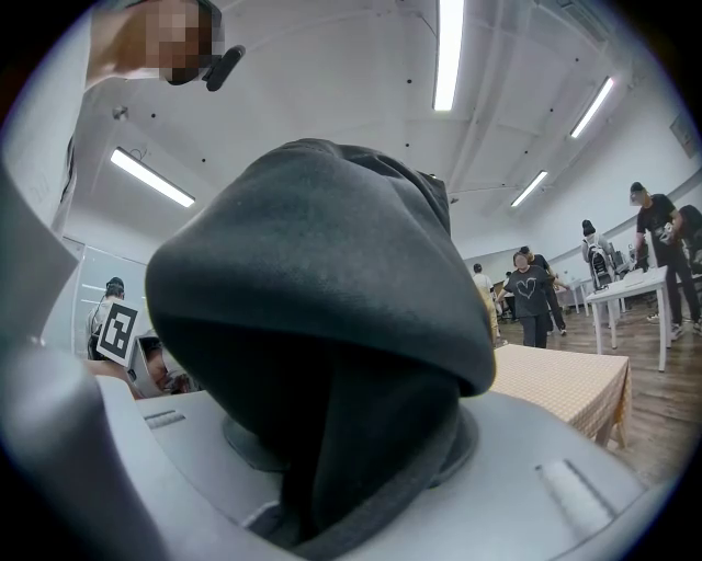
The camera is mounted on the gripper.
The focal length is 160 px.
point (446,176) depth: 107.7 inches.
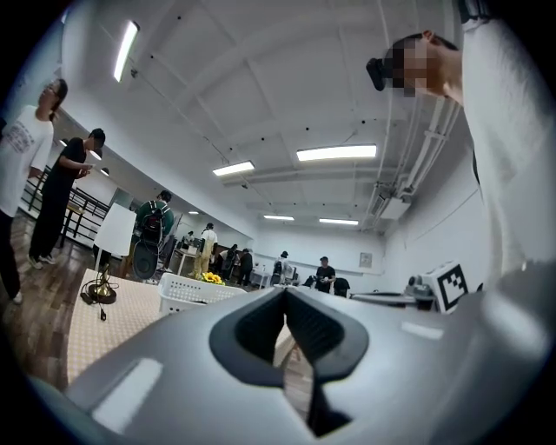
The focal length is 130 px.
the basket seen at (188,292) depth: 17.2 inches.
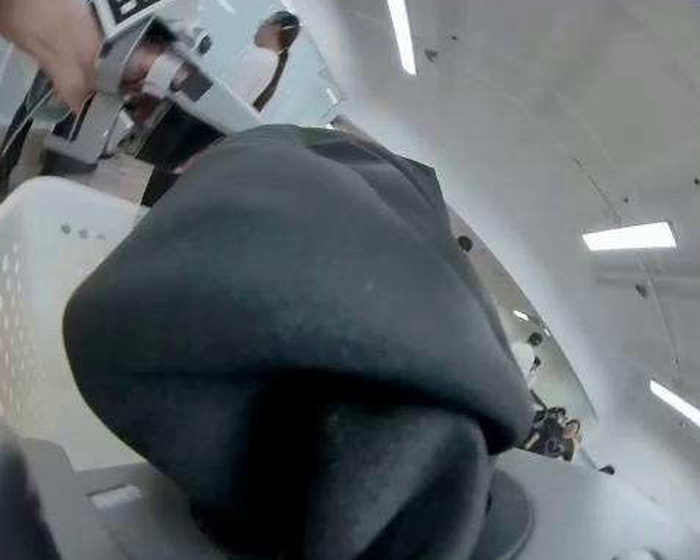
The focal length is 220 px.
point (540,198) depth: 104.7 inches.
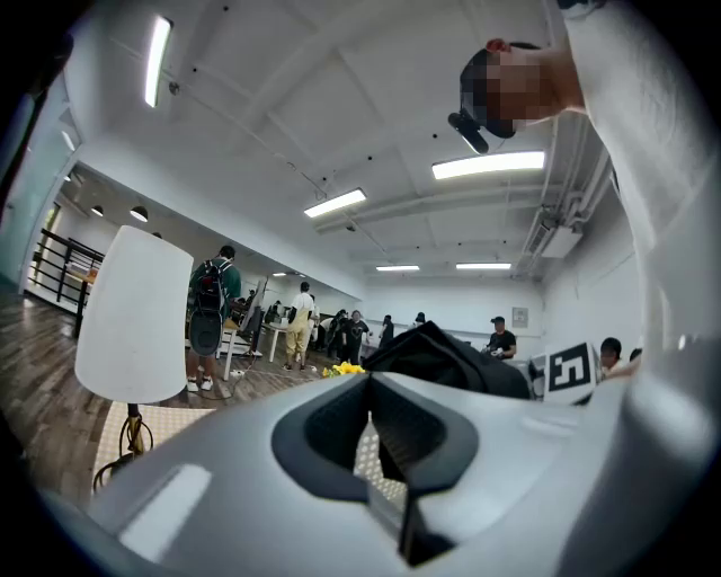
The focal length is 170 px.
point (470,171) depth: 53.4 inches.
